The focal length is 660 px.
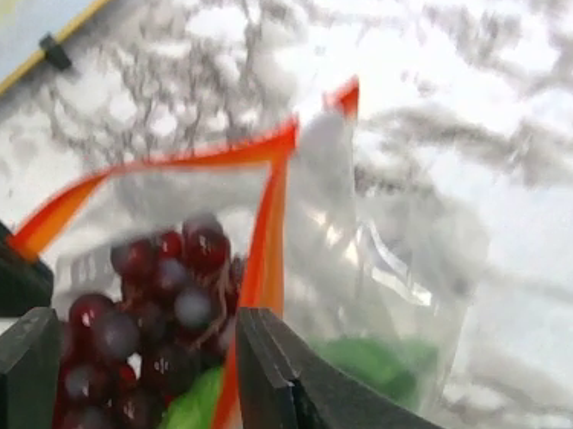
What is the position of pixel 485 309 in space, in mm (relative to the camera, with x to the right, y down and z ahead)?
(112, 55, 403)

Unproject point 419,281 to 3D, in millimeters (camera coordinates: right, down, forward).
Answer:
(78, 41, 418)

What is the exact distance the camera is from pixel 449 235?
16.76 inches

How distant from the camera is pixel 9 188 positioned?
521 millimetres

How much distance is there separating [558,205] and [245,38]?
0.26 m

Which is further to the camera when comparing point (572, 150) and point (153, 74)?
point (153, 74)

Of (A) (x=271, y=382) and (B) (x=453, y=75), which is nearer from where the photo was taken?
(A) (x=271, y=382)

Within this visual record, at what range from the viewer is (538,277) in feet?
1.33

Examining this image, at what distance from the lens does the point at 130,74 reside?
0.54 meters

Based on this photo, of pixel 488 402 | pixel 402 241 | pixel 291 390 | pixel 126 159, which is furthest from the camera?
pixel 126 159

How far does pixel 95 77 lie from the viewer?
0.55m

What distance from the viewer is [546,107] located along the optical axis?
0.45 meters

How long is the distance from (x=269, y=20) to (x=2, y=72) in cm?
22.7

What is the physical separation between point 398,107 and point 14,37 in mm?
316

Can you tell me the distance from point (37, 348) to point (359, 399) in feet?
0.19

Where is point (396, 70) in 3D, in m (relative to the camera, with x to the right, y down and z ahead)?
(0.074, -0.100, 0.486)

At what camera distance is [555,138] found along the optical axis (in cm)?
43.9

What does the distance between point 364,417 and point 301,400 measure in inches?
0.40

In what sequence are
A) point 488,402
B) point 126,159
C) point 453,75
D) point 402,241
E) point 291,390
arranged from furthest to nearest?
point 126,159 > point 453,75 > point 402,241 > point 488,402 > point 291,390

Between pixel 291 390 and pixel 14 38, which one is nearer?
pixel 291 390

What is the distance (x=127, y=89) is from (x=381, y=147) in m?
0.21

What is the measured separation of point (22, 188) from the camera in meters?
0.52

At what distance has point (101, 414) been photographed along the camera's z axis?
0.23 metres
